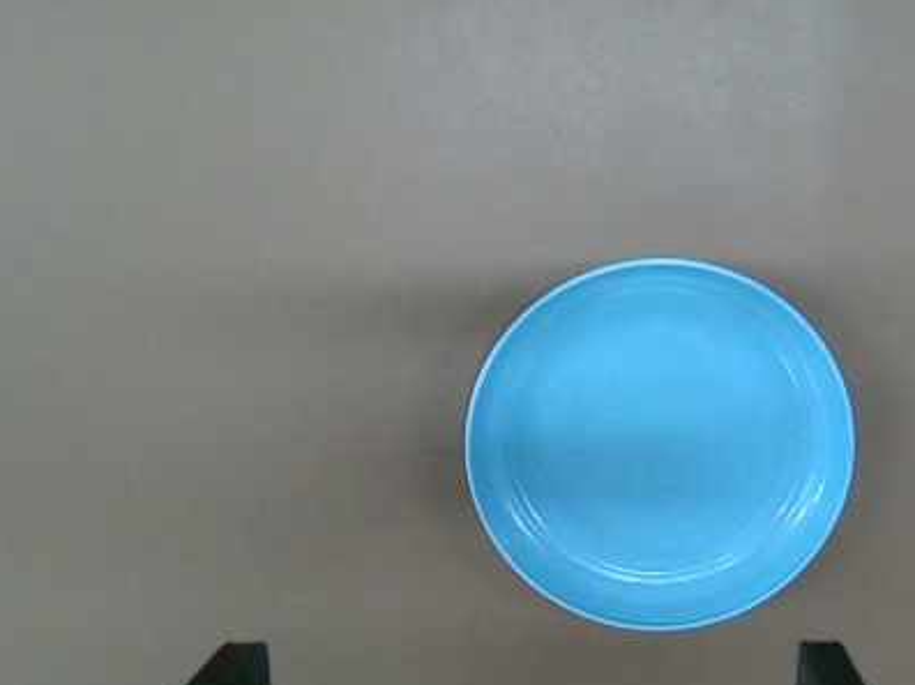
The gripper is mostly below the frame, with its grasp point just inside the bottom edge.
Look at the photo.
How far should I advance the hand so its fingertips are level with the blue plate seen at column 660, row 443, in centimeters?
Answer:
About 31 centimeters, forward only.
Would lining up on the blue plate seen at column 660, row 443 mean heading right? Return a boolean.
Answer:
true
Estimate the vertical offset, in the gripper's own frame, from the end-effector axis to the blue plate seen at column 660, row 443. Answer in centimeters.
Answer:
The gripper should go 3 centimeters down.
